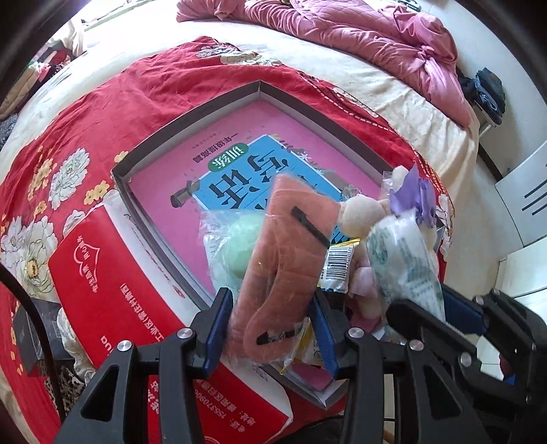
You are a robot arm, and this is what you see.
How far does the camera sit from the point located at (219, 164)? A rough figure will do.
208mm or so.
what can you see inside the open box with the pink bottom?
a pale green item in clear plastic, a soft toy, and some shiny packets
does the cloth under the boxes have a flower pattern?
Yes, it's printed with flowers.
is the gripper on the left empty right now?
No, it's holding a clear bag of something orange-pink.
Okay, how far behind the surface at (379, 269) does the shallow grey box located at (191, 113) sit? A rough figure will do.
About 109mm.
